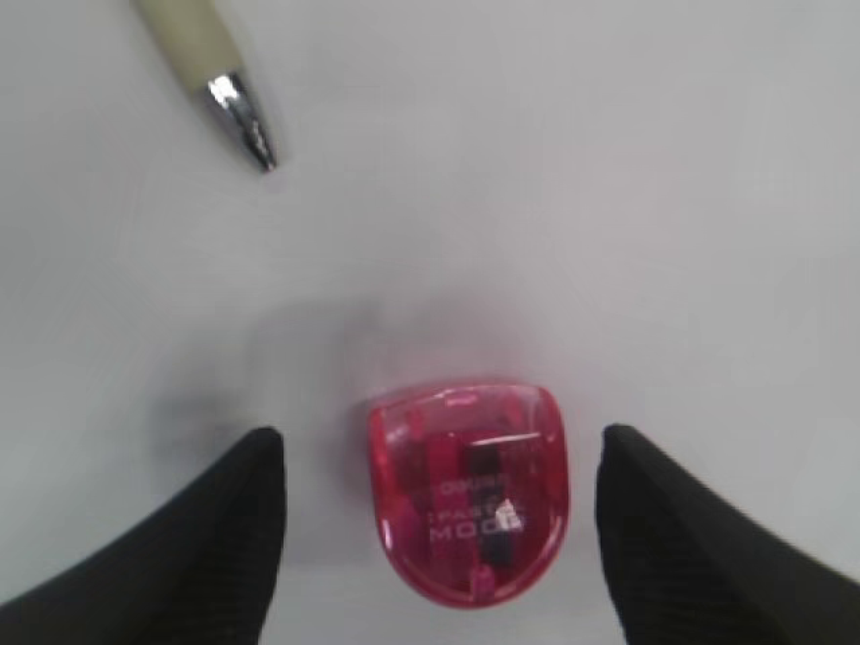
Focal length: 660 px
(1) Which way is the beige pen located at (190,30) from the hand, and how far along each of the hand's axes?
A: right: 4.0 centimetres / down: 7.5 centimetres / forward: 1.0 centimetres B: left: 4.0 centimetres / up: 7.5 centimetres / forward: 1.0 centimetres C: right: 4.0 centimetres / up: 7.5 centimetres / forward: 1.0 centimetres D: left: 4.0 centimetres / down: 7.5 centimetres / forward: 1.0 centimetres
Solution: B
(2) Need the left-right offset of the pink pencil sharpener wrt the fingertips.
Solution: Right: 0.4 centimetres
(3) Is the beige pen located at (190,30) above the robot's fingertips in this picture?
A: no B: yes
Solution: B
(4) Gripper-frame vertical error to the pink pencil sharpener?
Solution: Up: 0.5 centimetres
